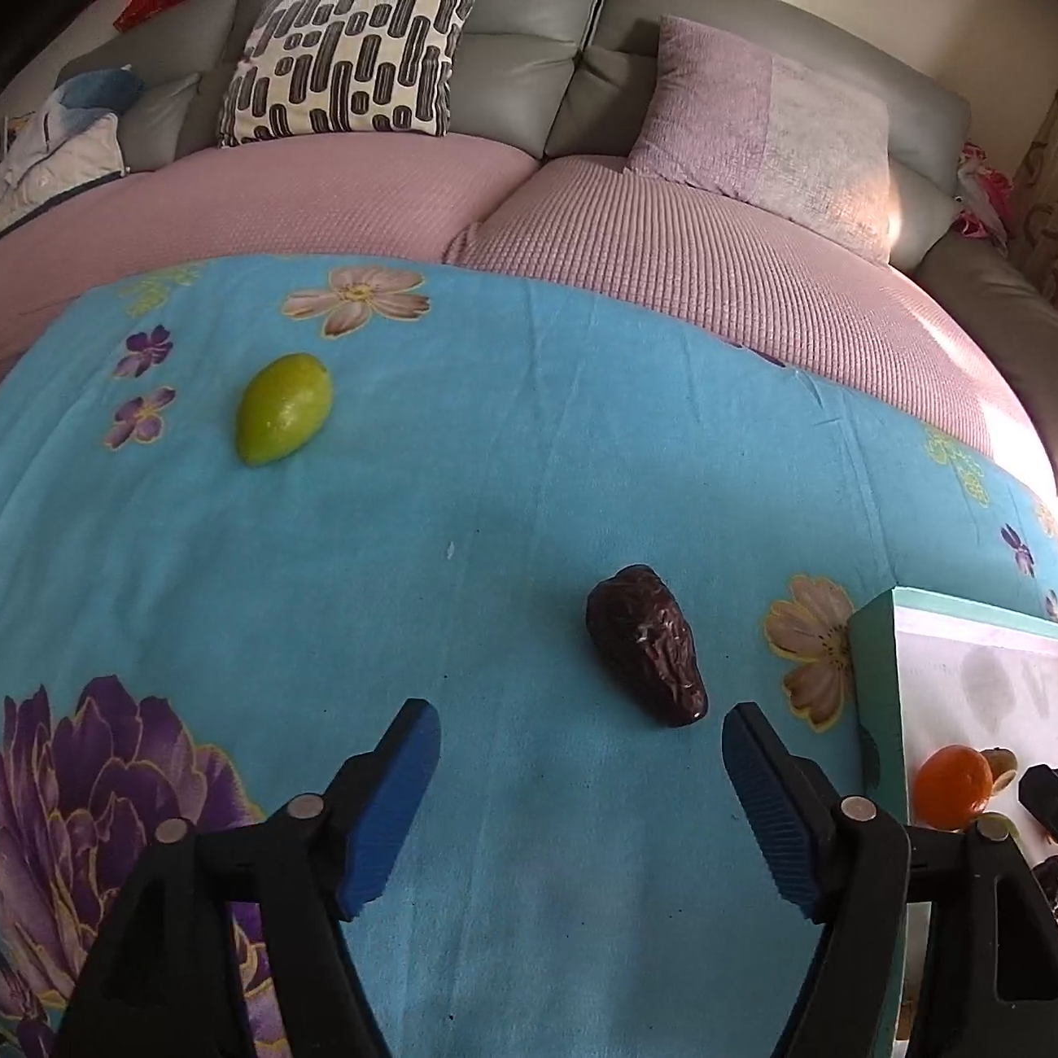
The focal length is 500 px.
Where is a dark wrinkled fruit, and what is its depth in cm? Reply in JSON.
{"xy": [642, 637], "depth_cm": 15.0}
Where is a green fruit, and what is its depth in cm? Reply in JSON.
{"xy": [285, 405], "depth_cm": 16.5}
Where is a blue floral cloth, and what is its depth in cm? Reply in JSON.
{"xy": [159, 630], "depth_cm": 13.1}
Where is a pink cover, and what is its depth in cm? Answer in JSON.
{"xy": [366, 192], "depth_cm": 34.0}
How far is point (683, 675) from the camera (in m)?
0.154
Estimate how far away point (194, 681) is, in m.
0.128
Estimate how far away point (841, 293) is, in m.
0.390
